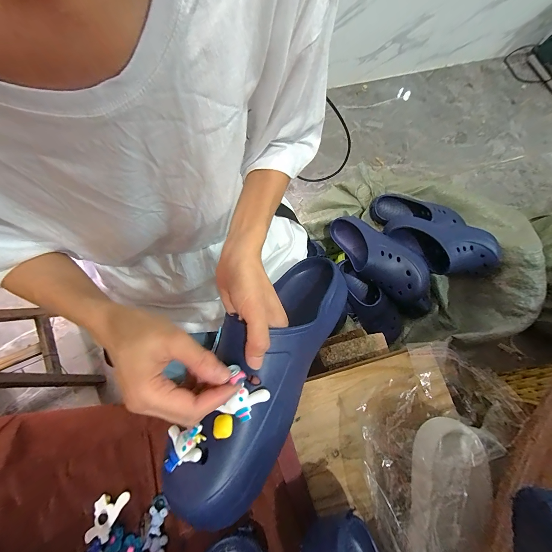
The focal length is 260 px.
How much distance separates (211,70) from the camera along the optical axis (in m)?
0.180

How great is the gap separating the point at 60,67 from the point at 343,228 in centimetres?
71.3

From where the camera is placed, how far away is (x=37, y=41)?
0.131m

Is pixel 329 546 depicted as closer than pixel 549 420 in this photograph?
Yes

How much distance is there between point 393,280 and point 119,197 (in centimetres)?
65.2

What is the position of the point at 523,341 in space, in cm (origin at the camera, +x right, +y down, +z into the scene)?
(101.5, 26.7, 108.0)

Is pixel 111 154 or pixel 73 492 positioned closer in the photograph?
pixel 111 154

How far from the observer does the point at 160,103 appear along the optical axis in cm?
18.0

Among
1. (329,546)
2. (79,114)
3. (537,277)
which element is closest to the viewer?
(79,114)

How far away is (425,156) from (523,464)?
1.511 meters

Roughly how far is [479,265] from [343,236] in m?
0.383

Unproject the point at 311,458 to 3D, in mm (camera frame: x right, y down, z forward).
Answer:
(45, 226, 327)

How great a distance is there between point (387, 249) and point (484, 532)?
0.549 metres

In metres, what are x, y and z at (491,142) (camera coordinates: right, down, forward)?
(1.176, -0.729, 1.440)

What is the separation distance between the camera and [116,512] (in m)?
0.296

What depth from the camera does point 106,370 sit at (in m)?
1.003

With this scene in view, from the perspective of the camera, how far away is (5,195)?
230 millimetres

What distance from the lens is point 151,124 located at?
7.48 inches

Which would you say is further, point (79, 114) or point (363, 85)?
point (363, 85)

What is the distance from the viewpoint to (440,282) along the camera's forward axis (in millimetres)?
784

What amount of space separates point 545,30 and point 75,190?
2604mm

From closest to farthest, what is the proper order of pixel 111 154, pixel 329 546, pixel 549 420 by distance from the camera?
pixel 111 154 → pixel 329 546 → pixel 549 420

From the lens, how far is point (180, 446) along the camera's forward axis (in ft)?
0.797
